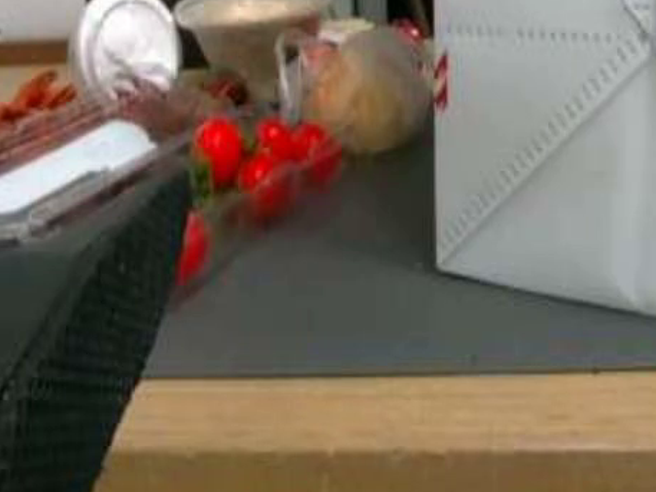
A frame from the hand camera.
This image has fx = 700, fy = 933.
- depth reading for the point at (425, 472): 23.8 cm.
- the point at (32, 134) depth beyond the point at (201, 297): 12.8 cm.
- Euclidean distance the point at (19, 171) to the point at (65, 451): 38.3 cm.
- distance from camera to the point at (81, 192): 39.6 cm.
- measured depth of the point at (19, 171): 43.6 cm.
